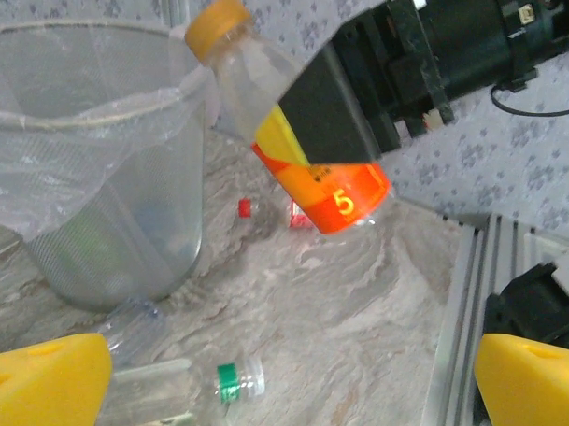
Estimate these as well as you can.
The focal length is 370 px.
Tell me the distance between the camera and the yellow-orange label at pixel [334, 192]. Answer in a sentence.
The image puts the yellow-orange label at pixel [334, 192] at a depth of 8.6 inches.
Tell me the distance between the camera and the small red cap at pixel [246, 207]. Answer in a sentence.
The image puts the small red cap at pixel [246, 207] at a depth of 22.9 inches.
Tell me the distance between the camera and the bin at pixel [87, 207]. Answer in a sentence.
The image puts the bin at pixel [87, 207] at a depth of 13.2 inches.
Tell me the distance between the camera and the spot at pixel [15, 337]. Answer in a sentence.
The image puts the spot at pixel [15, 337] at a depth of 16.8 inches.
